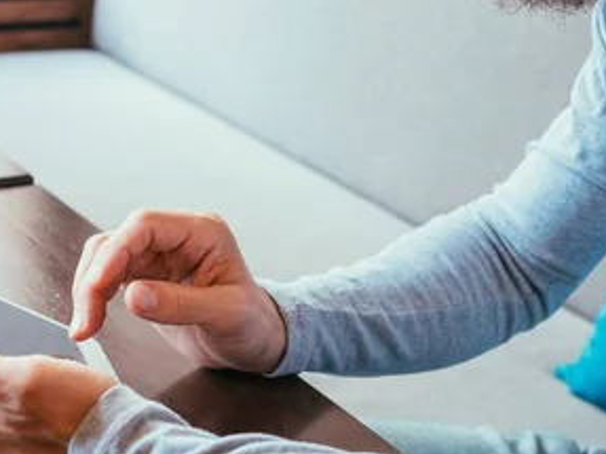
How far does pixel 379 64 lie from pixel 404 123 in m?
0.12

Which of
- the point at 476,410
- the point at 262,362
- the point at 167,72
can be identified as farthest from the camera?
the point at 167,72

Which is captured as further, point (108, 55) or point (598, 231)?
point (108, 55)

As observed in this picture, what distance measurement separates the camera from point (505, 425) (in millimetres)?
1619

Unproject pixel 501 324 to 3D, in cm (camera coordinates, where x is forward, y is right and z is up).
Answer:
(118, 17, -8)

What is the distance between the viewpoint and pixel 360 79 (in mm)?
2277

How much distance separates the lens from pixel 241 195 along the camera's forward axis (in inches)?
87.2

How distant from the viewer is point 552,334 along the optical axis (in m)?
1.86

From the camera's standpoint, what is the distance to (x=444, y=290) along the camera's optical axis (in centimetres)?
114

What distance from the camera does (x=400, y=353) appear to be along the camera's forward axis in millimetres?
1106

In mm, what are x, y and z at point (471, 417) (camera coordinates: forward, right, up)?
(1638, 198, -223)

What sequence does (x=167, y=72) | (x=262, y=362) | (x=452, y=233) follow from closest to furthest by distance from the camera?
(x=262, y=362) < (x=452, y=233) < (x=167, y=72)

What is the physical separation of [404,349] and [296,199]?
1133 millimetres

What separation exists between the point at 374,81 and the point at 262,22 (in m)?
0.34

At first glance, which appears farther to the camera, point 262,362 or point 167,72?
point 167,72

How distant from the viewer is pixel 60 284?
1.08 metres

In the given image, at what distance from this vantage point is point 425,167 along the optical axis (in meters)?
2.15

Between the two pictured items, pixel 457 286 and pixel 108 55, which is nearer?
pixel 457 286

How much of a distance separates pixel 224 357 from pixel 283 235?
1.09 meters

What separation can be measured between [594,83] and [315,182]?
3.94 feet

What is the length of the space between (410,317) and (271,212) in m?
1.06

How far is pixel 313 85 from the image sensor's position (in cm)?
239

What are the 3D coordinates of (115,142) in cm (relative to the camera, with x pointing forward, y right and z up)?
(239, -32, 14)
